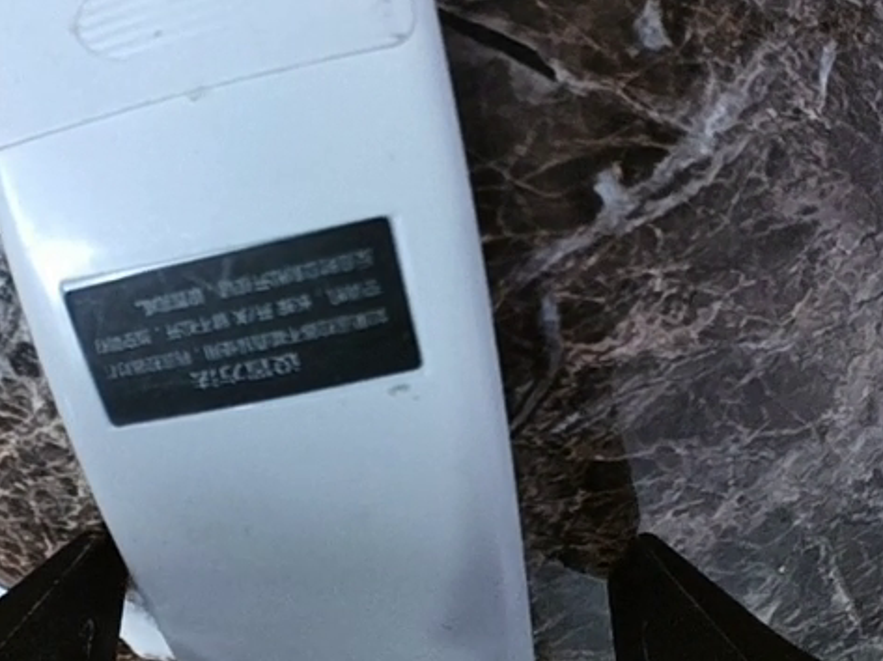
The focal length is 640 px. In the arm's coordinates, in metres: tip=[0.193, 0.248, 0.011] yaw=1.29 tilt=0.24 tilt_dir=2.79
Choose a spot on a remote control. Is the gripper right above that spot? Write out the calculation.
Remote control: pixel (236, 176)
Where the gripper would land: (369, 576)
Offset right in the picture ≈ -0.013 m
Offset up in the picture ≈ 0.065 m
Picture right, in the arm's axes = (cos(yaw), sin(yaw)) = (cos(1.29), sin(1.29)) = (0.277, 0.961)
Picture up, in the arm's axes = (-sin(yaw), cos(yaw)) = (-0.961, 0.277)
Move = offset right * picture right + offset up * picture up = -0.013 * (0.277, 0.961) + 0.065 * (-0.961, 0.277) = (-0.066, 0.006) m
New position = tip + move = (0.193, 0.248) + (-0.066, 0.006) = (0.127, 0.254) m
Distance to move = sqrt((-0.066)^2 + 0.006^2) = 0.066 m
Lined up (within 0.02 m)? 0.066 >= 0.02, so no
